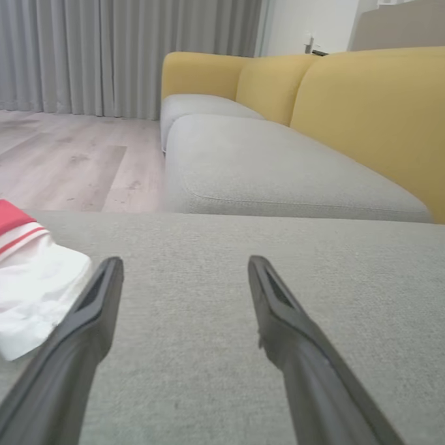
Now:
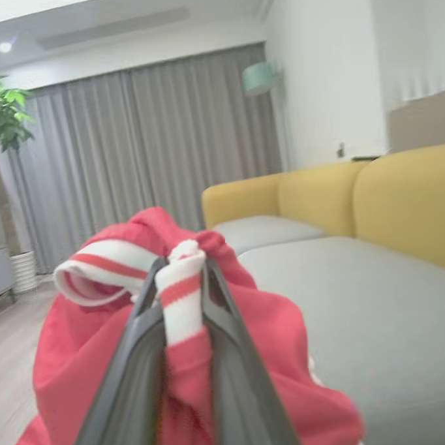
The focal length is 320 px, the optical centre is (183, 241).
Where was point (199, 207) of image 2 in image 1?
[159, 76]
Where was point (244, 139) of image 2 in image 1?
[224, 10]
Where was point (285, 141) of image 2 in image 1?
[264, 26]
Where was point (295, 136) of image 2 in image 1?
[275, 21]
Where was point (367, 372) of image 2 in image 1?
[236, 179]
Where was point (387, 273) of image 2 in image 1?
[292, 143]
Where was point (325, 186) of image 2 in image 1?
[279, 74]
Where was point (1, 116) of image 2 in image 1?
out of view
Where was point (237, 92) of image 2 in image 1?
out of view
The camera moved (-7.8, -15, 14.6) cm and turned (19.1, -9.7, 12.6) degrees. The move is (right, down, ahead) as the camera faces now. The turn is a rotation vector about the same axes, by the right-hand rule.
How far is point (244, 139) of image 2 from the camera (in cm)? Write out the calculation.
In image 1: (224, 10)
Lens distortion: too large to triangulate
Depth by eye ~ 351.1 cm
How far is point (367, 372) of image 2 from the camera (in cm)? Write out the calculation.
In image 1: (236, 179)
Lens distortion: small
Corrected for the turn = (236, 179) rotated by (-19.1, 9.7, -12.6) degrees = (289, 269)
Shift in y = 269 - 372 = -103 px
Pixels from centre = 269 - 241 = 28 px
Depth = (focal length * move down - pixels from centre * move ahead) / shift = (320 * (-15) - 28 * 14.6) / (-103) = (-4800 - 408.8) / (-103) = -5208.8 / (-103) = 50.6 cm
